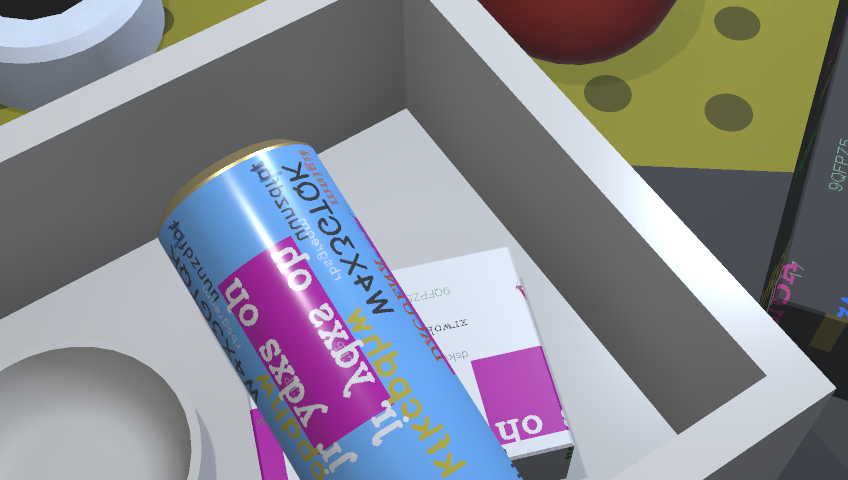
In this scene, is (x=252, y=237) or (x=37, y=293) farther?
(x=37, y=293)

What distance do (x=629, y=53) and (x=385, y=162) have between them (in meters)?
0.11

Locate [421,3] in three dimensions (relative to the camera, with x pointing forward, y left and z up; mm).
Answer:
(393, 1, 77)

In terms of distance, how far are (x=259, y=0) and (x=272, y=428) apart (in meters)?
0.21

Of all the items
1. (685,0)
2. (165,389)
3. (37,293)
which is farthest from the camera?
(685,0)

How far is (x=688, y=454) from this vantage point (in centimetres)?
30.3

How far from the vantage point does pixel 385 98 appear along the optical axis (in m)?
0.44

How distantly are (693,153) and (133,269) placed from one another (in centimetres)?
20.6

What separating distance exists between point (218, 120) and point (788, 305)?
0.19m

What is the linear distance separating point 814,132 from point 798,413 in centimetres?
13.0

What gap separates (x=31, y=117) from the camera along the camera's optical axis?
1.186 feet

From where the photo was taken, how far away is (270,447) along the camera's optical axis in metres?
0.35

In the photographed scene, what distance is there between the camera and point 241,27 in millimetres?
380

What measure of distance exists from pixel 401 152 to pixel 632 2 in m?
0.10

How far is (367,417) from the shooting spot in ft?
1.05

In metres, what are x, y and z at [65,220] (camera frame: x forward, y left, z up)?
(0.389, 0.115, 0.006)

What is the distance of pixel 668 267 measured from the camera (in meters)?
0.33

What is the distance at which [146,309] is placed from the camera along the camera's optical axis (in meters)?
0.41

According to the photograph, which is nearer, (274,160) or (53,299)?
(274,160)

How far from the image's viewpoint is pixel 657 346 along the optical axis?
0.36m

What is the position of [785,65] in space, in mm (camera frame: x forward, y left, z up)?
(468, -140, 67)

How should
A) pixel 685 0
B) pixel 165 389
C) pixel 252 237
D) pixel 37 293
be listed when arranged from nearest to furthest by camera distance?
pixel 252 237, pixel 165 389, pixel 37 293, pixel 685 0

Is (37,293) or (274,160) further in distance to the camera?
(37,293)
